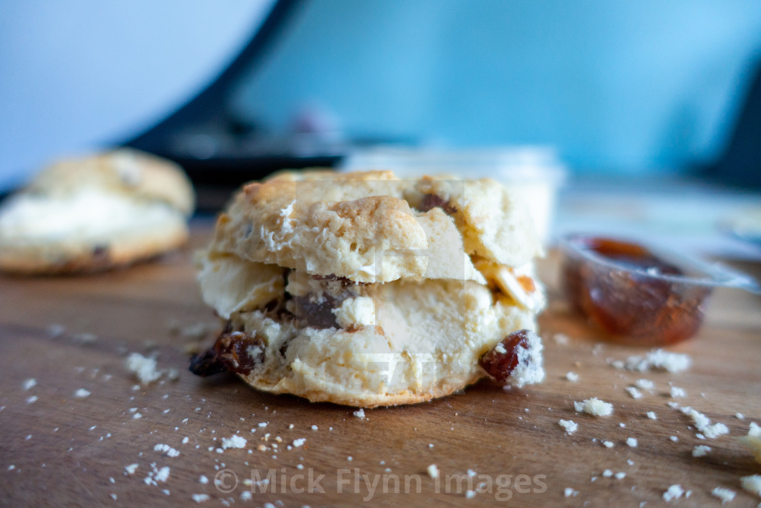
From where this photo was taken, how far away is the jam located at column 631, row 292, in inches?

5.3 inches, roughly.

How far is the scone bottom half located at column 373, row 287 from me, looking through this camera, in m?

The scone bottom half located at column 373, row 287 sits about 0.108 meters away.

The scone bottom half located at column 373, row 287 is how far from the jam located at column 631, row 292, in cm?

roughly 6.9 centimeters

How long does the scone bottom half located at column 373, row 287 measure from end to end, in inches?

Around 2.7 inches long.

